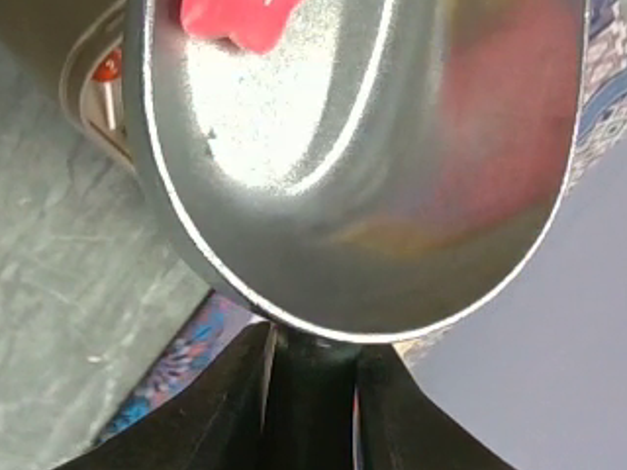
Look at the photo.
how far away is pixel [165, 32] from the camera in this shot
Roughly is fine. Around 0.12 meters
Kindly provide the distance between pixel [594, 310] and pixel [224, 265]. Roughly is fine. Around 0.67 meters
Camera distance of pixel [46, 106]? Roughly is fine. Around 0.28 meters
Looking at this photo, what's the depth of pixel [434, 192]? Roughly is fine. Around 0.14 meters
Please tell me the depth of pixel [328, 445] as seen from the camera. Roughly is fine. Around 0.09 meters
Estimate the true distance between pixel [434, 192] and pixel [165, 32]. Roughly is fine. Around 0.06 meters
